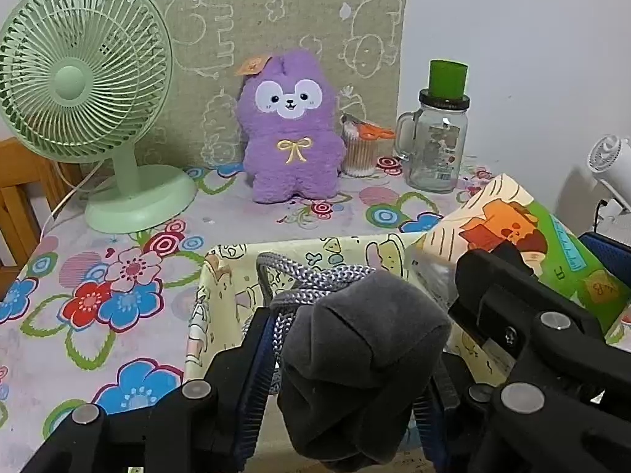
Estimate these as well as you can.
If the purple plush toy at pixel [286, 108] and the green lid at pixel [447, 75] were packed into a tray keeping their left-to-right order from the photo, which end would the purple plush toy at pixel [286, 108] go in, left or right?
a. right
b. left
b
If you nudge a selection box from the purple plush toy at pixel [286, 108] to the green lid at pixel [447, 75] on this image using arrow keys, do you press right or left?
a. left
b. right
b
